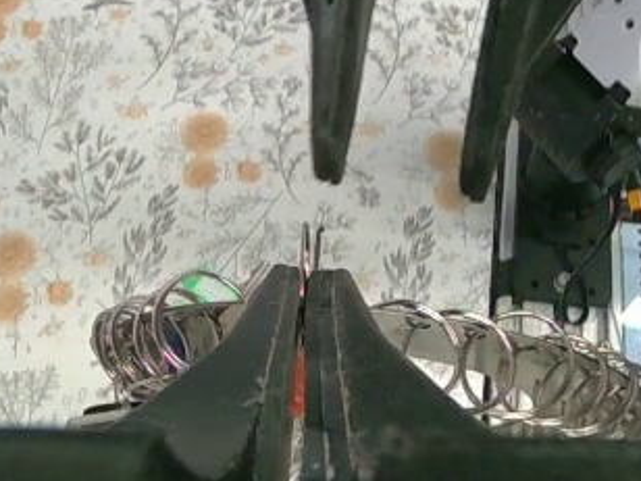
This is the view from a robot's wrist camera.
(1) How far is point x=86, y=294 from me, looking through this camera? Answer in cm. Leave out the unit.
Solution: 61.0
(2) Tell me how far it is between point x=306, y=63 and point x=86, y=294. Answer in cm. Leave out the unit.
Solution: 27.2
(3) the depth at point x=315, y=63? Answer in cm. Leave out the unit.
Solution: 13.0
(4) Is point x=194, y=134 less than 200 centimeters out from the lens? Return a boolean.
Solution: True
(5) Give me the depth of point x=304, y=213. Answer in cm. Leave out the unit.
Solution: 63.5
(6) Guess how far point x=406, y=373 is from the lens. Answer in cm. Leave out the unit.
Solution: 9.4
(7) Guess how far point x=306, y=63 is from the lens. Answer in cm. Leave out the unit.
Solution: 70.4
